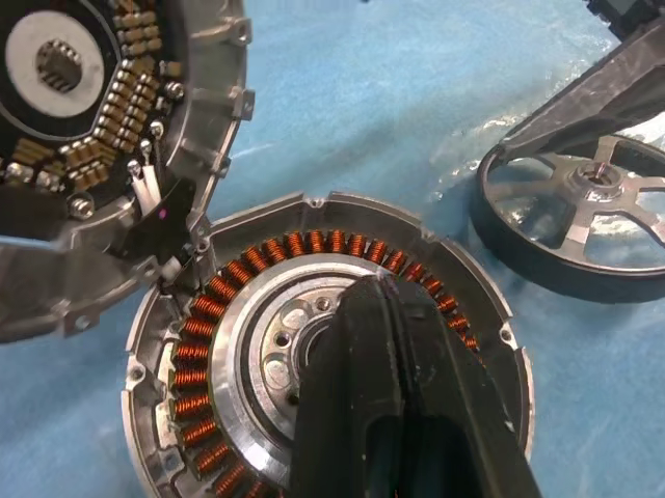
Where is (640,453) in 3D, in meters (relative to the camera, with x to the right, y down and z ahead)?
(0.098, 0.064, 0.127)

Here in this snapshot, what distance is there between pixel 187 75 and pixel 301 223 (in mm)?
49

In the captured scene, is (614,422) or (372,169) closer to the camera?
(614,422)

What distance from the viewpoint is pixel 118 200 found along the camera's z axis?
8.4 centimetres

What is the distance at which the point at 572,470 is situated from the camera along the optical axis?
0.121 metres

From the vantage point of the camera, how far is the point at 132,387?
0.086 m

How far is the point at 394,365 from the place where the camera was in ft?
0.206

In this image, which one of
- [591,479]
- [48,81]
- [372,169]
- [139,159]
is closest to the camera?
[48,81]

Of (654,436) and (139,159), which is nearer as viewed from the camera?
(139,159)

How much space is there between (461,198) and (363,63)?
0.306 feet

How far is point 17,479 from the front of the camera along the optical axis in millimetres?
99

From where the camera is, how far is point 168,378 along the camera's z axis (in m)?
0.094

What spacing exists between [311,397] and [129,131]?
62mm

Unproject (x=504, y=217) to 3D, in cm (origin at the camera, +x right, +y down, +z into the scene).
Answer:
(6.3, -1.3, 14.6)

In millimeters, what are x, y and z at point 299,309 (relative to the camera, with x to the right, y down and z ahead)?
(-8, 15, 104)

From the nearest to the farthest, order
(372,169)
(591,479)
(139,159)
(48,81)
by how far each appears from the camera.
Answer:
(48,81)
(139,159)
(591,479)
(372,169)

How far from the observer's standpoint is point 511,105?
214mm

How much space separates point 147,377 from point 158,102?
60 millimetres

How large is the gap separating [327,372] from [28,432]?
9.0 cm

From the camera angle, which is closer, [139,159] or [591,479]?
[139,159]

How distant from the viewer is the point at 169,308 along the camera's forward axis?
0.100m

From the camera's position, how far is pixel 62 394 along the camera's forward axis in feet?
0.359

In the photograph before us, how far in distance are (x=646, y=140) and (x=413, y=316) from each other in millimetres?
219
